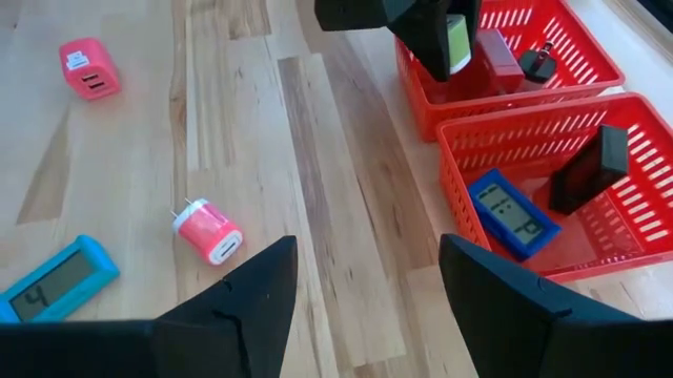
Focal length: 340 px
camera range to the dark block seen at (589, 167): 8.5 inches
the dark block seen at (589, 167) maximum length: 2.7 inches
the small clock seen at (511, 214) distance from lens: 9.4 inches
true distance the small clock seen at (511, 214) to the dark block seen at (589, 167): 2.2 inches
